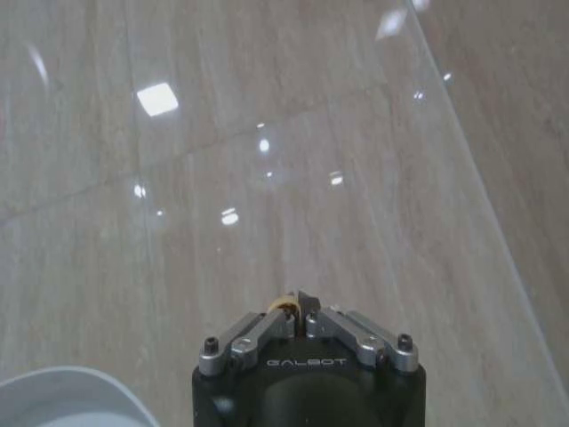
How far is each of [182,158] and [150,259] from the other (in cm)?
16.6

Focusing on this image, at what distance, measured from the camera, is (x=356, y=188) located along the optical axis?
1.884ft

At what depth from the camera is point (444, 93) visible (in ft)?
1.96

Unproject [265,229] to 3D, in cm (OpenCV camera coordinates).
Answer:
(-4.2, 1.6, 56.4)

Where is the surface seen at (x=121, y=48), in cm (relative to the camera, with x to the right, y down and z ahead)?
(-38.7, -29.9, 66.9)

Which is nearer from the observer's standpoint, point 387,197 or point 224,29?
point 387,197

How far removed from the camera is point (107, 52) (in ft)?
2.19

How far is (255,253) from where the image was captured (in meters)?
0.56

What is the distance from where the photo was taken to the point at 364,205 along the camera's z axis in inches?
22.31

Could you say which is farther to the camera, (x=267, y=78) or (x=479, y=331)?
(x=267, y=78)

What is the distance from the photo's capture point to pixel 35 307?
1.829 feet

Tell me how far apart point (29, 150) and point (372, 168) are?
2.434 feet

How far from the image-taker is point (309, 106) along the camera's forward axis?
0.61 meters

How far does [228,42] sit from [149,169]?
27.7cm

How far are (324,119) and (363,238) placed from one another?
20.3 centimetres

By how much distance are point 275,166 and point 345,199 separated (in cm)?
15.0

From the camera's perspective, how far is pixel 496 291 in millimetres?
525

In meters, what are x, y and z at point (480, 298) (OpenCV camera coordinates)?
(0.355, 0.109, 0.524)

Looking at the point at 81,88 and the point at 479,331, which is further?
the point at 81,88

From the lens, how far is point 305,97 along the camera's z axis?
619 millimetres

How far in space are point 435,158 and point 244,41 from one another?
45.5cm
